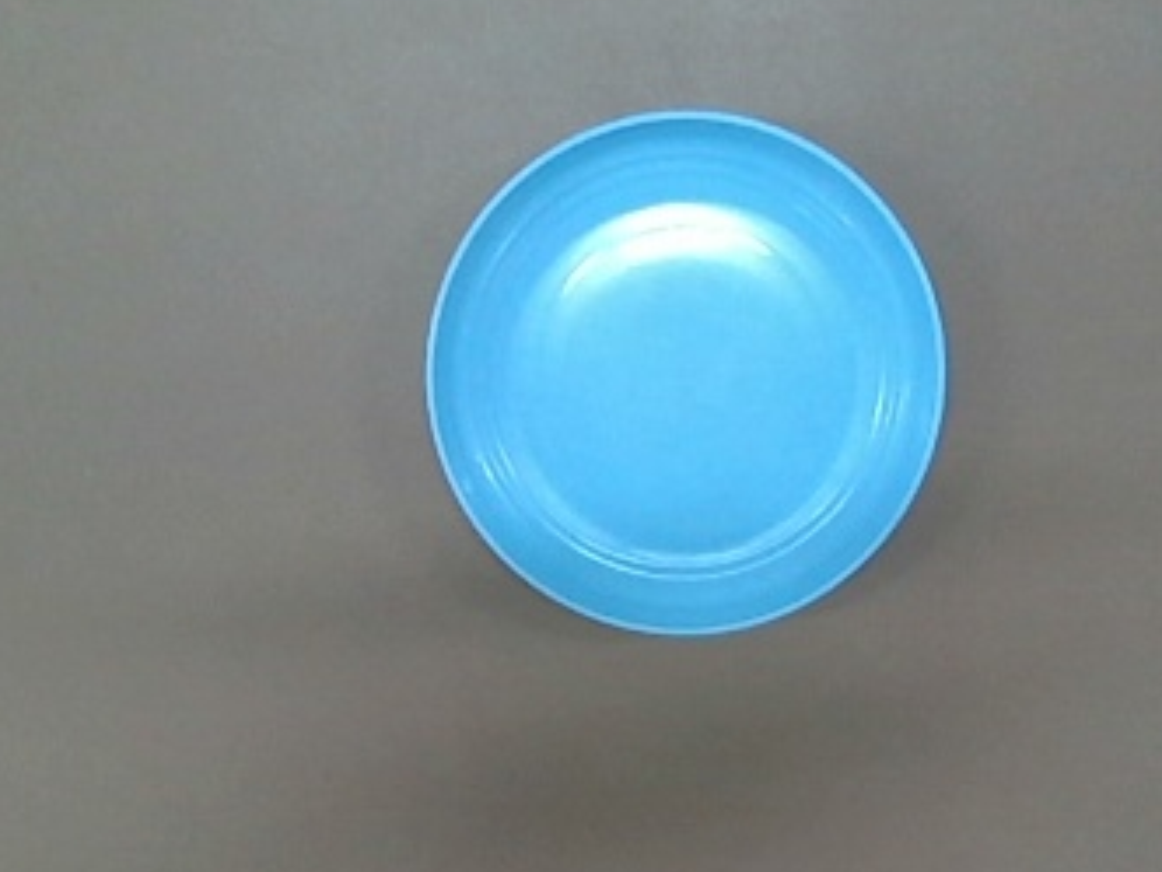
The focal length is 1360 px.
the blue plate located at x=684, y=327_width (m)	0.197
